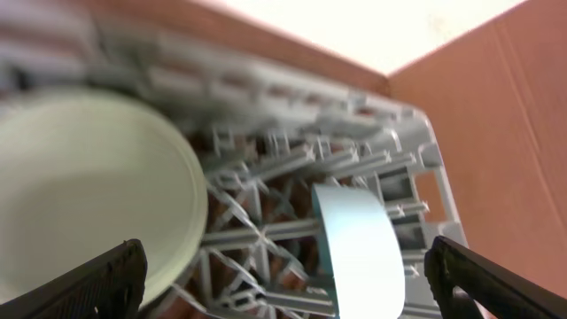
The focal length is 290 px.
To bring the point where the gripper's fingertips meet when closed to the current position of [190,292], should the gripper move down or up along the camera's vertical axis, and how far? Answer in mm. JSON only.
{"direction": "down", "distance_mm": 64}

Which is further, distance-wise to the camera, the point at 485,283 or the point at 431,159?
the point at 431,159

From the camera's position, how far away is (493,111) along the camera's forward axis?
41.0 centimetres

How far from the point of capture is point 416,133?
1.178 feet

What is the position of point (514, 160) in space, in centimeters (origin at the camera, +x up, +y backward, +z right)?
(-0.4, -38.8, 31.8)

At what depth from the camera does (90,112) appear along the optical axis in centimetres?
13.0

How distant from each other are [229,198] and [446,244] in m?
0.18

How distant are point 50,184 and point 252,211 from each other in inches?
6.43

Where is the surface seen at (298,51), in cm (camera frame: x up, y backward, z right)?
(14.7, -39.8, 2.4)

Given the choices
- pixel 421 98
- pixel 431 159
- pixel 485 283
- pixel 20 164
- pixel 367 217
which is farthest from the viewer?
pixel 421 98

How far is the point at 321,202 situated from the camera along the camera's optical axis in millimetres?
205

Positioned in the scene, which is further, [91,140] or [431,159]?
[431,159]

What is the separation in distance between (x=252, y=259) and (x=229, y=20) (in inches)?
10.37

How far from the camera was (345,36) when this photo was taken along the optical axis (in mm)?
411

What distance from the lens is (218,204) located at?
0.24 meters

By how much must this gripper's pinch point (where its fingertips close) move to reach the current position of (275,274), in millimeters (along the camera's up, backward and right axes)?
(-69, -161, -4)

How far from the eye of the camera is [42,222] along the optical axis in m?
0.11

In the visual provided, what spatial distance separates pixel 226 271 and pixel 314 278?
0.294 feet

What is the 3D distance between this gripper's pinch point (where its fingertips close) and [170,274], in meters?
0.07

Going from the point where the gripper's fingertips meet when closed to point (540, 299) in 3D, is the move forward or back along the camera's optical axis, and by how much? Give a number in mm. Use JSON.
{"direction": "back", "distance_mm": 37}

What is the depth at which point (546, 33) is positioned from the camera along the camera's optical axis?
37.1cm

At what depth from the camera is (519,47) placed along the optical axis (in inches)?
15.37

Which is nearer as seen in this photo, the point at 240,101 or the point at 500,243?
the point at 240,101

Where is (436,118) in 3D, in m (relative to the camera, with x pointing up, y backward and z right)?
(0.066, -0.471, 0.256)

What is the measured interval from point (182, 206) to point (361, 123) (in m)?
0.24

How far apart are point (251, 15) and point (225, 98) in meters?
0.19

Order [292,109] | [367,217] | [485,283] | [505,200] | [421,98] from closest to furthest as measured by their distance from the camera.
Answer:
1. [485,283]
2. [367,217]
3. [292,109]
4. [505,200]
5. [421,98]
